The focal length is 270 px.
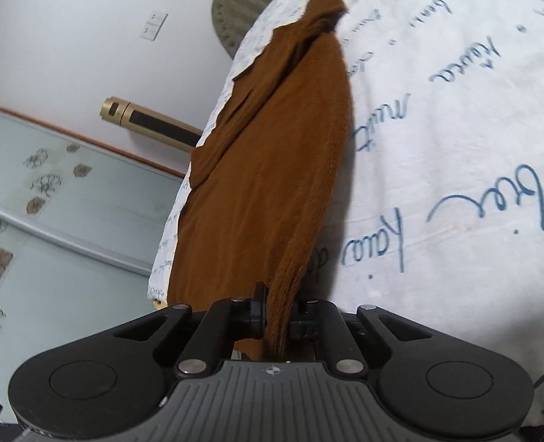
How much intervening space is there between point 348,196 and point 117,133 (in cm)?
159.5

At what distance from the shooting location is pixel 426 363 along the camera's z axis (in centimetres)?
5.1

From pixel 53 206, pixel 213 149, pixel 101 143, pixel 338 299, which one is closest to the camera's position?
pixel 338 299

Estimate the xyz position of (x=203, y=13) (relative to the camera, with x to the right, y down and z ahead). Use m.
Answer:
(-0.361, -1.090, 1.057)

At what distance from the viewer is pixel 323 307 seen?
9.4cm

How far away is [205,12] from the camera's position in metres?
1.053

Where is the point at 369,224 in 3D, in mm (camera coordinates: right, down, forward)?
(48, 2, 125)

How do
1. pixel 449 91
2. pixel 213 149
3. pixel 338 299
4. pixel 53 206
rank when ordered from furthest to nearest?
pixel 53 206
pixel 213 149
pixel 338 299
pixel 449 91

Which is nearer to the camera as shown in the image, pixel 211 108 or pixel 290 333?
pixel 290 333

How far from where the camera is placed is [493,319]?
59 mm

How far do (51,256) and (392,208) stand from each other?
1039mm

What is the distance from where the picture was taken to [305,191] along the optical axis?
0.547ft

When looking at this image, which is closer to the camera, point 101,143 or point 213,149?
point 213,149

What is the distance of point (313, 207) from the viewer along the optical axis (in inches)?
5.46

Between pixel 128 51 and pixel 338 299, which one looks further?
pixel 128 51

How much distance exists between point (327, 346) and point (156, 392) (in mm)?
45

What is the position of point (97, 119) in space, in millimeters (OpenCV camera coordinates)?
(-1025, -601, 1244)

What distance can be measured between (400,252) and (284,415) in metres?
0.086

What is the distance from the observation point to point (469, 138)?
81 mm

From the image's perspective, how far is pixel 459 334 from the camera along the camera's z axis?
69 mm

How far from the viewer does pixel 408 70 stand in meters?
0.120

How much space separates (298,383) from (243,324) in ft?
0.158

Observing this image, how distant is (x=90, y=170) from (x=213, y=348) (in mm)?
1430
